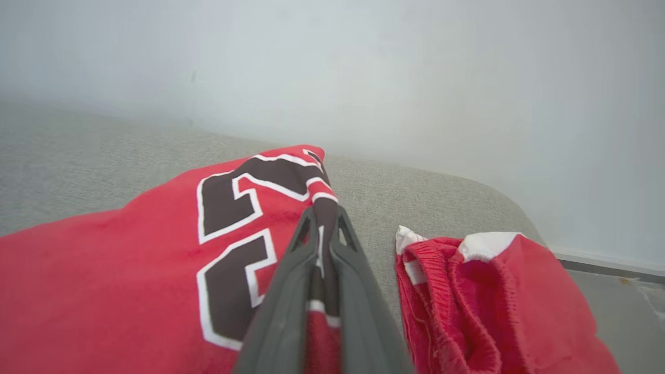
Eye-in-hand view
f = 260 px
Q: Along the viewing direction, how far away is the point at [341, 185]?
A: 26.7 cm
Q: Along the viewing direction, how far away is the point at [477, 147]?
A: 43.5 cm
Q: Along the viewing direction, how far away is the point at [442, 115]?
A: 40.6 cm
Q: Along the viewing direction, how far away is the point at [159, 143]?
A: 27.9 cm
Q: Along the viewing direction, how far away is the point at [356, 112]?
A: 42.3 cm
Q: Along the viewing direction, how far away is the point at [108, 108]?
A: 47.8 cm
